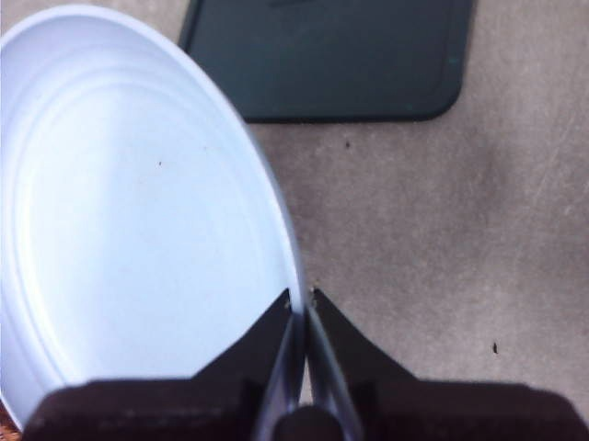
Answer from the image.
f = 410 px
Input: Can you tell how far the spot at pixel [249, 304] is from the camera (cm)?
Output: Approx. 15.5 centimetres.
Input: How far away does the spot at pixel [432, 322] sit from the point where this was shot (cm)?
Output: Approx. 25.7 centimetres.
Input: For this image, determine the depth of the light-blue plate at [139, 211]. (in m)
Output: Approx. 0.179 metres.
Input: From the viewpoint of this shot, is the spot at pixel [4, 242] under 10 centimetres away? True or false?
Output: False.
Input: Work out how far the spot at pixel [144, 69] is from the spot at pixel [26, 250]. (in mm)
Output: Approx. 124 millimetres.
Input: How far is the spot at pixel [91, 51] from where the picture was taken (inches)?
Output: Approx. 6.2 inches.
